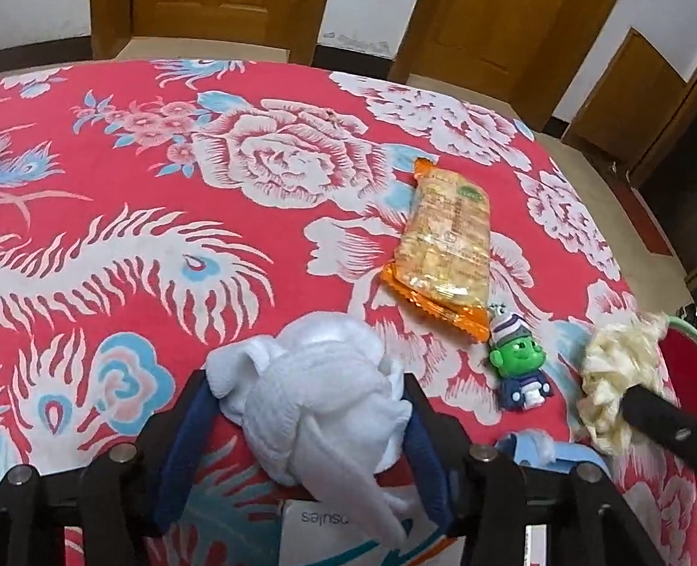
What is the distance between the camera and pixel [30, 305]?
=> 0.112 meters
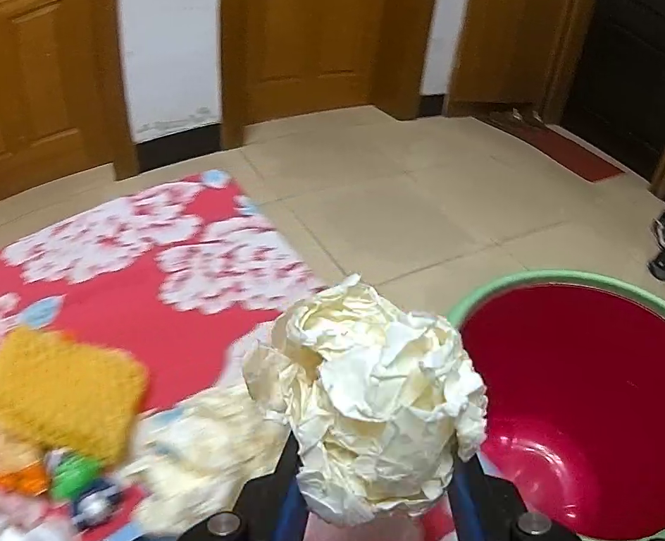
What is the distance between the camera and pixel [352, 533]?
=> 0.155 meters
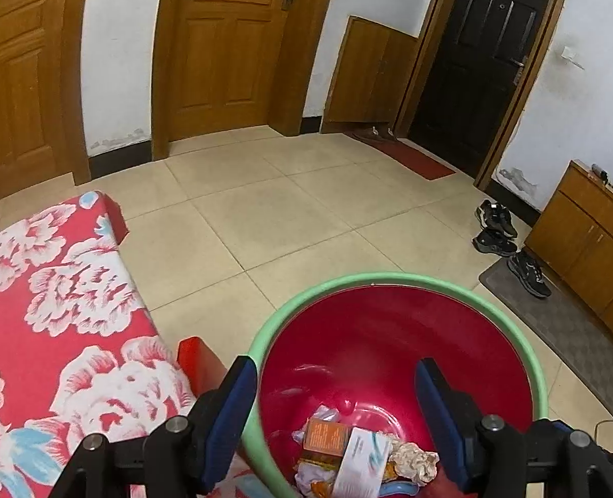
What is the distance between the camera and pixel [412, 95]?
=> 2.240 meters
